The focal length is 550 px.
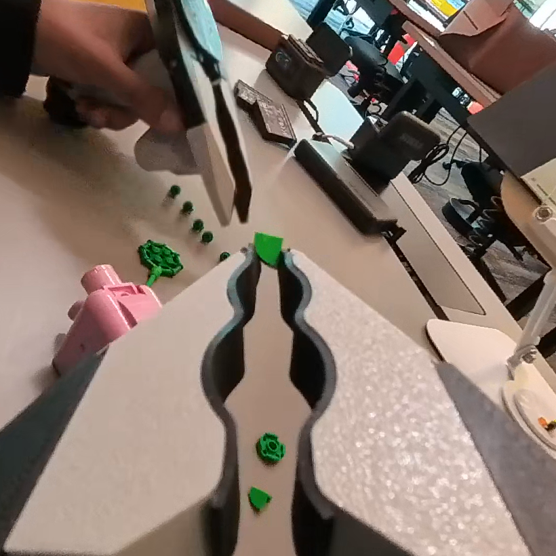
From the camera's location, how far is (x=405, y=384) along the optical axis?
3.50 inches

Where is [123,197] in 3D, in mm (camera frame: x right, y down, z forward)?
(-105, -54, 373)

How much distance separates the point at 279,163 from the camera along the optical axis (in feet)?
1.88

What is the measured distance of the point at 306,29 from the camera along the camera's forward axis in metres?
1.04

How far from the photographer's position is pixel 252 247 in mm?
143

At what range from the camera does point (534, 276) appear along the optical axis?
3.63 metres

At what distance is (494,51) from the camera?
225.2 centimetres

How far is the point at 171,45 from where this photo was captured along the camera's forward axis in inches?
12.81

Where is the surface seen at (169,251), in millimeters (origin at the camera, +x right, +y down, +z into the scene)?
(-71, -17, 353)

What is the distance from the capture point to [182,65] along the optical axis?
1.070ft

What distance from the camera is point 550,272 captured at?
17.54 inches
